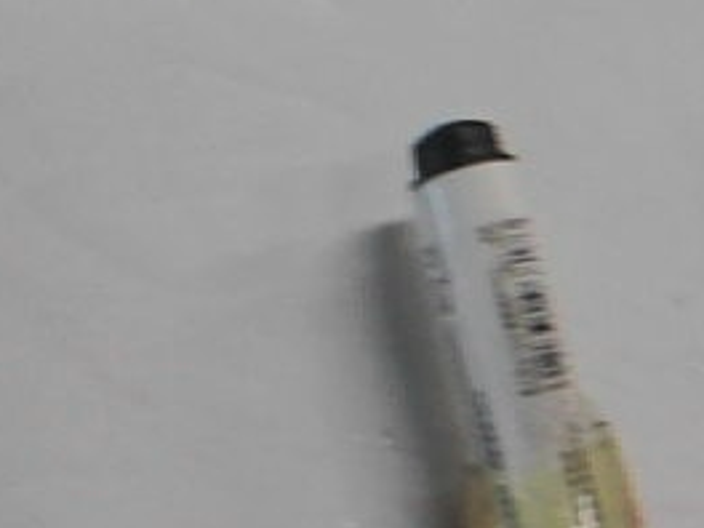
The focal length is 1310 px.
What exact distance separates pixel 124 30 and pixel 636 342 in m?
0.088

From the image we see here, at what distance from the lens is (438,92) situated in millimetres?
201

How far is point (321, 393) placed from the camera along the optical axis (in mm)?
187

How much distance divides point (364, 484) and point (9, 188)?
6.1 cm

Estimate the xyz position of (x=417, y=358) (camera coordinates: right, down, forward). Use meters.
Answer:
(0.009, 0.014, 0.192)

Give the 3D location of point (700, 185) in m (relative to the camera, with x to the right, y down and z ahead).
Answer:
(0.057, -0.013, 0.212)

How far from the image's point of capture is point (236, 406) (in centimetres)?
18.4

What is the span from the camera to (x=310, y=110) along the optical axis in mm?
195

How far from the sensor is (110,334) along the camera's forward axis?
0.592 feet

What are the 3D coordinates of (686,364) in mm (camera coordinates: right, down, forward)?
(53, 16, 205)

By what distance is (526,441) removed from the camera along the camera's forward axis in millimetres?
172

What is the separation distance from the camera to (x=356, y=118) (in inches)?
7.73

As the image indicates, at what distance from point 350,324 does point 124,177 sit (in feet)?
0.120

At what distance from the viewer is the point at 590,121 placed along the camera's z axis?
0.684 ft

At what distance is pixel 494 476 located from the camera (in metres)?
0.175

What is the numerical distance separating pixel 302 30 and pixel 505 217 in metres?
0.043
